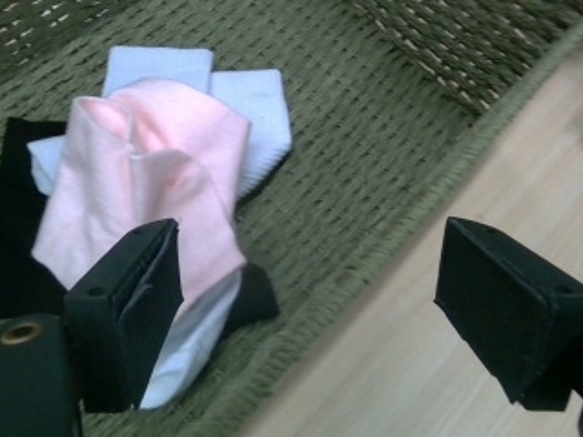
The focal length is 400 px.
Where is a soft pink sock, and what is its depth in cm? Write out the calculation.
Pixel: (157, 139)
Edges: (58, 169), (232, 211)
Size in pixels = sqrt((232 - 58)^2 + (211 - 169)^2) = 179 px
Physical size ≈ 9.2 cm
Distance from the camera = focal length * physical size / size in pixels = 400 * 9.2 / 179 = 20.6 cm
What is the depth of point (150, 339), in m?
0.080
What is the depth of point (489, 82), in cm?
26.8
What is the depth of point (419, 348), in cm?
24.7
